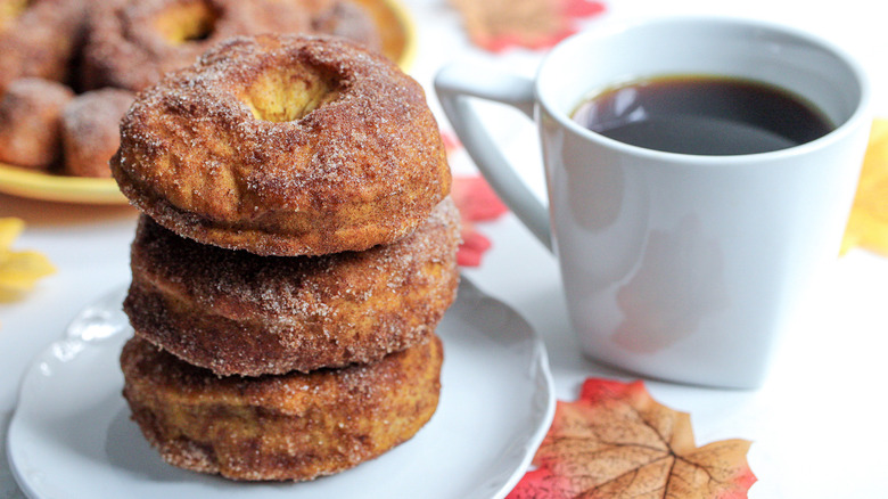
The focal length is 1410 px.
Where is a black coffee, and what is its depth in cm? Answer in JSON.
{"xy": [703, 116], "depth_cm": 39.9}
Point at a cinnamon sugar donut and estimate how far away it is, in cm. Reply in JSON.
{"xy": [284, 149], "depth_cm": 32.3}
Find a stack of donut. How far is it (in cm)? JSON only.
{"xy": [285, 258], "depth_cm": 34.5}
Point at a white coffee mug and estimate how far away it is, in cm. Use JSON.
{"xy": [677, 212], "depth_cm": 36.1}
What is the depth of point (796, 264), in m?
0.370
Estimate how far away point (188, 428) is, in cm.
36.0
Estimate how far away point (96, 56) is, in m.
0.501
